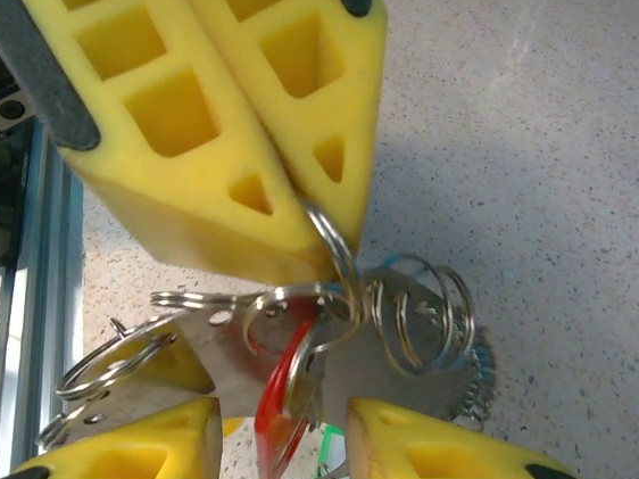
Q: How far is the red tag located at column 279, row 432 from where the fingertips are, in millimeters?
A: ~3 mm
